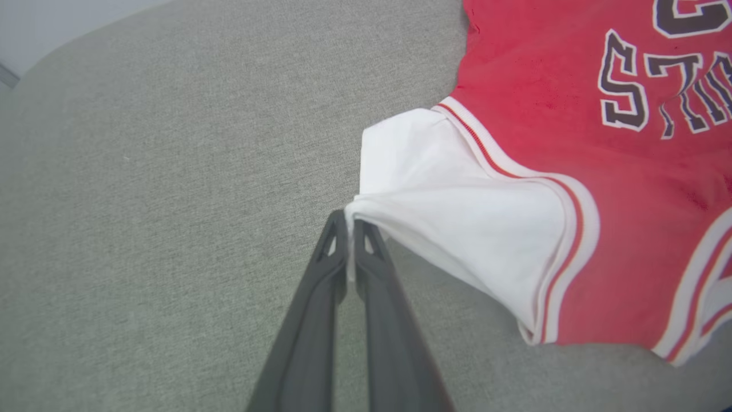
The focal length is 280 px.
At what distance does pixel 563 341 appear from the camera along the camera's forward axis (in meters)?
0.129

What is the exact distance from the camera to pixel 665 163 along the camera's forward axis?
14.8 centimetres

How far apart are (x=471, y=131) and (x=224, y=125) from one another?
16.8cm

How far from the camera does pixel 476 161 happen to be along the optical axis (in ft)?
0.511

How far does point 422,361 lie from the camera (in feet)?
0.179

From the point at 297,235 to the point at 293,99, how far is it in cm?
10.3

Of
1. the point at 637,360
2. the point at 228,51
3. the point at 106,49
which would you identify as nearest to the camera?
the point at 637,360

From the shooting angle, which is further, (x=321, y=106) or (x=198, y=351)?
(x=321, y=106)

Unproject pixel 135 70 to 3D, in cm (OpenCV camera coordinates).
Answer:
(-20.9, -11.5, 24.7)

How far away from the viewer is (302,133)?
7.43 inches

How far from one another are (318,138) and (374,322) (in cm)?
14.2

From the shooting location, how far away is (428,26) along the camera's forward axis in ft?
0.733

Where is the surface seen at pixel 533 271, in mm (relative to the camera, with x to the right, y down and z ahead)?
(76, 34, 124)

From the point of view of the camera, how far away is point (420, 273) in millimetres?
149

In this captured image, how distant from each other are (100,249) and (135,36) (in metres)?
0.244

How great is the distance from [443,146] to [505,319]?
0.096 metres

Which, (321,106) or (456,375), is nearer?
(456,375)

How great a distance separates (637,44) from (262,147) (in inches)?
10.19

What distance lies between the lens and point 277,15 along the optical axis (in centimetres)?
25.9

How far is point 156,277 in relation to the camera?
157 mm

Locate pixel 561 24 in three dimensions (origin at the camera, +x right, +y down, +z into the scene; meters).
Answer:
(0.142, -0.123, 0.194)

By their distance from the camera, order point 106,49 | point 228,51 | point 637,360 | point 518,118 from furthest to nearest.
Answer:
point 106,49
point 228,51
point 518,118
point 637,360
